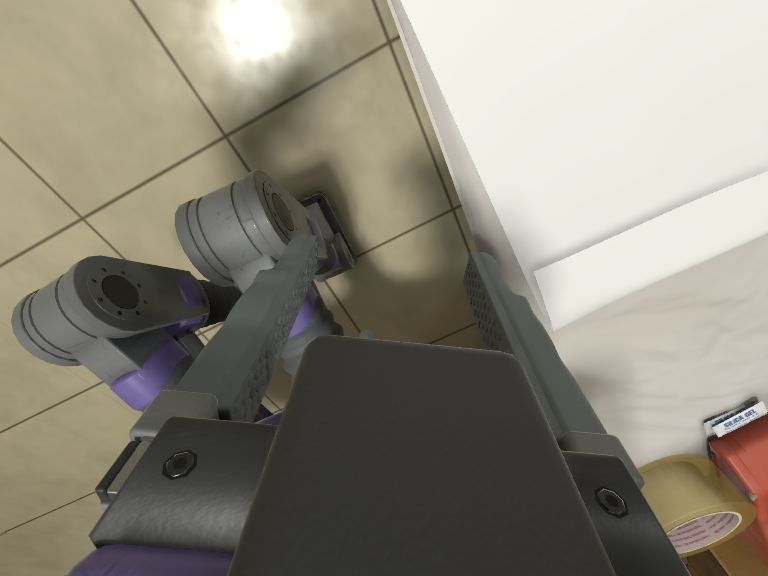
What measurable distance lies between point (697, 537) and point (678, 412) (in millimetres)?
163

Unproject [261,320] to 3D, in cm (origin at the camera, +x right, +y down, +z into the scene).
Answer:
(-3.6, 0.9, 10.3)

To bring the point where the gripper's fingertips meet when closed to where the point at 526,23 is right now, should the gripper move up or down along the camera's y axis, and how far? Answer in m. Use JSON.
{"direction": "up", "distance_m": 0.095}

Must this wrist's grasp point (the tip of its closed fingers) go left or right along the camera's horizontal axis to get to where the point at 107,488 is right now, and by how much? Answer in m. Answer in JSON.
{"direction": "left", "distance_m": 0.050}

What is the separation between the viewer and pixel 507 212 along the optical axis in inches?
7.47

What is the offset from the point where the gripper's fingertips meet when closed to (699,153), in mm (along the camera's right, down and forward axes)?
(161, -57, 18)

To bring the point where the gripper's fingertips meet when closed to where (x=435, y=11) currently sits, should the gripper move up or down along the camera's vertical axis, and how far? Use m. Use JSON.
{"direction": "up", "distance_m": 0.095}

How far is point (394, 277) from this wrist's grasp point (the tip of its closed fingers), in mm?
678

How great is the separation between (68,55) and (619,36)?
30.10 inches

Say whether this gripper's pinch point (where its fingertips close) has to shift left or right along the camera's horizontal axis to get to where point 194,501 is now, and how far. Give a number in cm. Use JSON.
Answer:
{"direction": "left", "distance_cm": 3.1}

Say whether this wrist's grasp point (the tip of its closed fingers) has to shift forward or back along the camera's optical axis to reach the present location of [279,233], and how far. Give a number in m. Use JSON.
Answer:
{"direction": "forward", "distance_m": 0.179}

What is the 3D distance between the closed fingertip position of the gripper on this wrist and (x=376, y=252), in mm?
641

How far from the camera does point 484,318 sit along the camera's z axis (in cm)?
13.1

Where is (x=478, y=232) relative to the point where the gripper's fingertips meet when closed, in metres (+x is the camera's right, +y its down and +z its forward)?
(0.049, -0.018, 0.031)

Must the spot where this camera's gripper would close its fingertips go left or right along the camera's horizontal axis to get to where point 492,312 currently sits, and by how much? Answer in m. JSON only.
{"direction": "right", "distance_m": 0.034}

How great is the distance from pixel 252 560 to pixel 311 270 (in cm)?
13.0

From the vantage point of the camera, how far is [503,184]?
0.594 ft

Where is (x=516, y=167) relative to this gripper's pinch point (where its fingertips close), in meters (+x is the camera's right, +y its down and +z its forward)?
(0.062, -0.047, 0.009)

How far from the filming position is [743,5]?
153 millimetres

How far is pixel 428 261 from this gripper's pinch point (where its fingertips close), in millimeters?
676
